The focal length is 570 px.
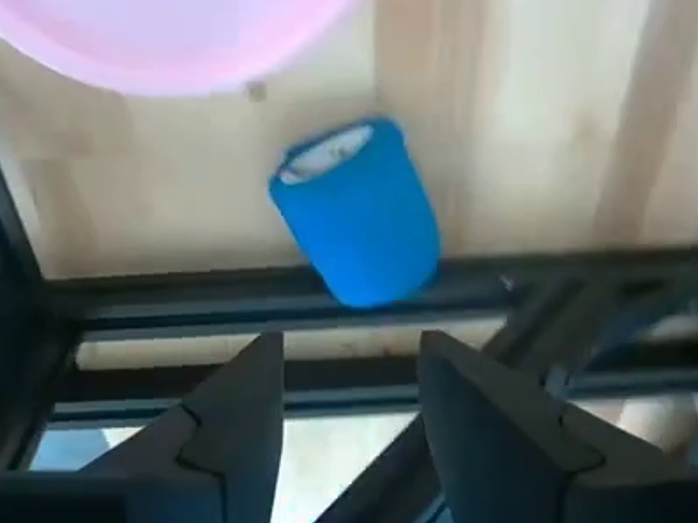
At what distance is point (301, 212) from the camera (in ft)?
0.64

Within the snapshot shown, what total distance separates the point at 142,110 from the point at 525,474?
185 millimetres

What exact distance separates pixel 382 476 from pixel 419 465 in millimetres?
11

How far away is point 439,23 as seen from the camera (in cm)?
19.5

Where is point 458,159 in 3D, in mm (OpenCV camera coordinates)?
(42, -39, 226)

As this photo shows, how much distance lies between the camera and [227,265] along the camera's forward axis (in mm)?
247

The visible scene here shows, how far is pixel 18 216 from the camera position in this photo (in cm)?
22.5

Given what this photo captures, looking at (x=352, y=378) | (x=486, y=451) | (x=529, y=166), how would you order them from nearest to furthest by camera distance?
1. (x=486, y=451)
2. (x=529, y=166)
3. (x=352, y=378)

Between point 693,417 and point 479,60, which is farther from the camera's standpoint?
point 693,417

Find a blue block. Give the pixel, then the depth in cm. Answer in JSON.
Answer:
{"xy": [359, 212], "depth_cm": 19.5}

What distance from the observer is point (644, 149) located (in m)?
0.23

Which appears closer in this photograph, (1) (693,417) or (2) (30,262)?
(2) (30,262)

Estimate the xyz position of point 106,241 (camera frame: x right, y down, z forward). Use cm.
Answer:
(-10.3, -0.9, 23.6)

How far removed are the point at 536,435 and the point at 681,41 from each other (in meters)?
0.19

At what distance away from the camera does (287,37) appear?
0.11 m

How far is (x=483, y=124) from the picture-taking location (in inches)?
8.58

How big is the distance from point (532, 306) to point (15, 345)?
0.651 feet

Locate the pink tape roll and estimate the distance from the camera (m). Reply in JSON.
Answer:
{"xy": [154, 4], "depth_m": 0.105}

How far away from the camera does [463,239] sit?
248mm
